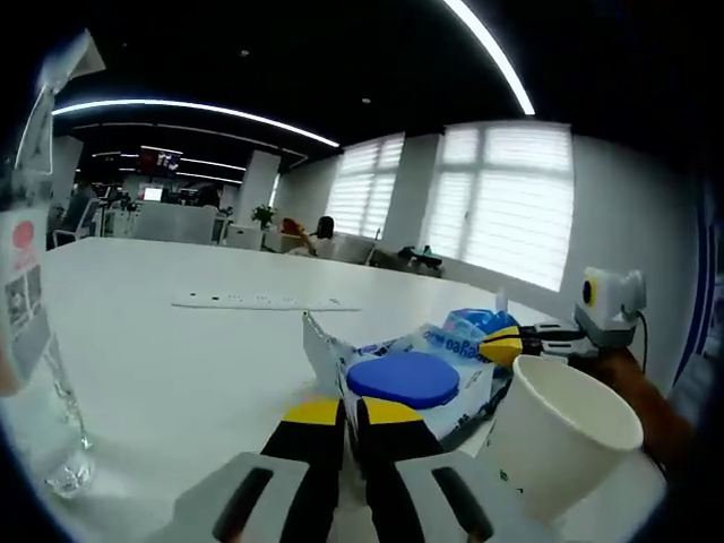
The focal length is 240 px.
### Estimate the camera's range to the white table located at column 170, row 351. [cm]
14.8 centimeters

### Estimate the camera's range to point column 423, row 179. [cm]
289.5 centimeters

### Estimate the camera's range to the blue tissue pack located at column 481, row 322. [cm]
29.3 centimeters

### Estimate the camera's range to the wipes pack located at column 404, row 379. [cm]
15.8 centimeters

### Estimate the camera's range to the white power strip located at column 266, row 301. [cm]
33.0 centimeters

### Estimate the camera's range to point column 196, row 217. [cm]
113.9 centimeters

